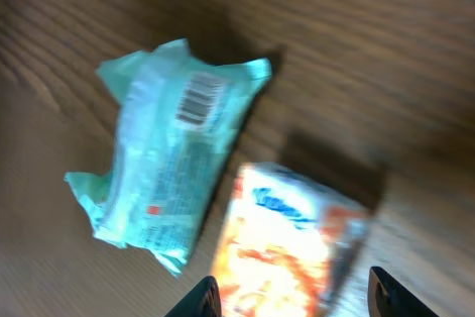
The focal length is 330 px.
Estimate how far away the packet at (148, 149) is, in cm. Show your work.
Physical span ≈ 9.7 cm
Endpoints: (107, 241), (191, 56)
Span in pixels = √((191 − 107)² + (241 − 56)²) = 203 px
Depth = focal length × physical span ÷ span in pixels = 330 × 9.7 ÷ 203 = 15.8 cm
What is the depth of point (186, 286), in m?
0.20
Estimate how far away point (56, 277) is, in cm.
25.7
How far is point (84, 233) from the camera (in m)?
0.24
